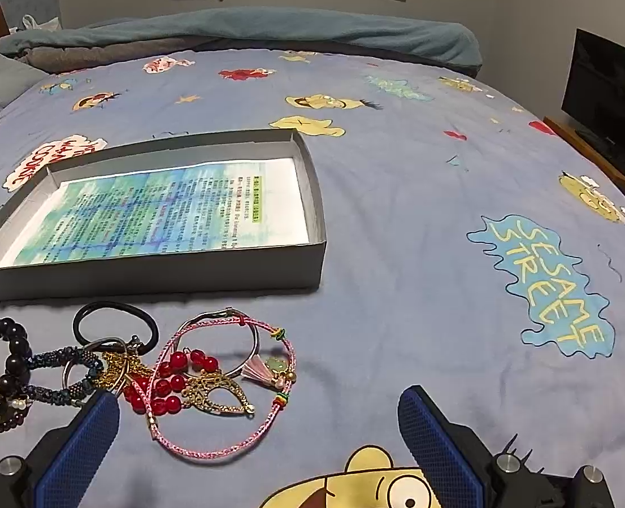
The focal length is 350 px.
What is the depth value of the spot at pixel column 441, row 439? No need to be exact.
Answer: 8 cm
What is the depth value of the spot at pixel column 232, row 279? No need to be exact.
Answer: 21 cm
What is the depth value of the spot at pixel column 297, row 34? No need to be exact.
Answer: 99 cm
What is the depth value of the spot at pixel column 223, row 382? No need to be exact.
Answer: 16 cm
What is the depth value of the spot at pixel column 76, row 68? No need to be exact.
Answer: 88 cm
